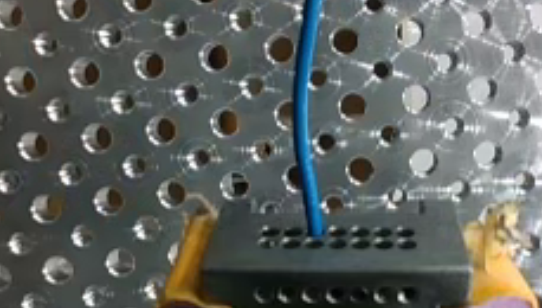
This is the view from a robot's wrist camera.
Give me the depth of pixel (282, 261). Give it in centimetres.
Around 11.2 cm

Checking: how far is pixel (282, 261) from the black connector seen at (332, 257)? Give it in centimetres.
Around 0.8 cm

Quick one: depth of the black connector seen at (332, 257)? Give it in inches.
Around 4.4 in

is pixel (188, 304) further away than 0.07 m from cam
Yep

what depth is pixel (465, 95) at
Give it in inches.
Around 8.6 in

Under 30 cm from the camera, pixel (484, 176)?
Yep

